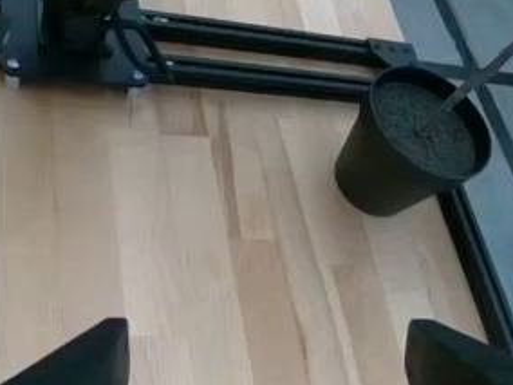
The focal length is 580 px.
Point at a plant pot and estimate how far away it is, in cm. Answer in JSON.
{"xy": [387, 176], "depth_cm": 51.0}
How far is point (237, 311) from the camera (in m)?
0.478
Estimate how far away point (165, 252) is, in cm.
48.2
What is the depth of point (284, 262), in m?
0.514
